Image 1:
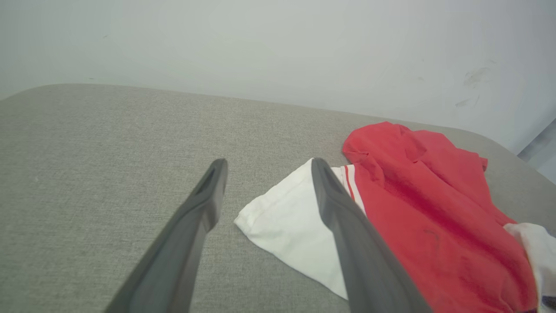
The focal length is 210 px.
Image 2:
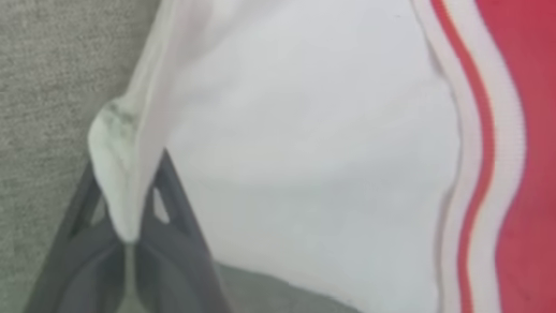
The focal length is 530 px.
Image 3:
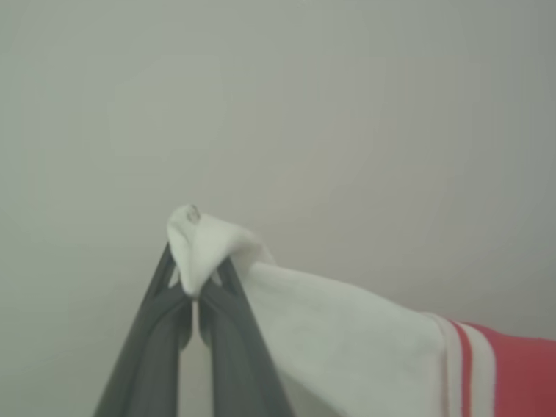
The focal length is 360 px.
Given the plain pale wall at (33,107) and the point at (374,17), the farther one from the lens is the point at (374,17).
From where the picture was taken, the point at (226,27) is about 0.314 m away.
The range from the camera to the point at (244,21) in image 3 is 0.318 m.
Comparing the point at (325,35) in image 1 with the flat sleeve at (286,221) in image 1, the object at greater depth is the point at (325,35) in image 1.
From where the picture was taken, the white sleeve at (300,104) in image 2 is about 0.134 m away.
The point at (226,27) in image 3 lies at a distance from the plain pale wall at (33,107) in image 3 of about 0.184 m.
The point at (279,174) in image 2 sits 0.130 m from the camera.
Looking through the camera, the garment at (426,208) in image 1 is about 0.235 m away.
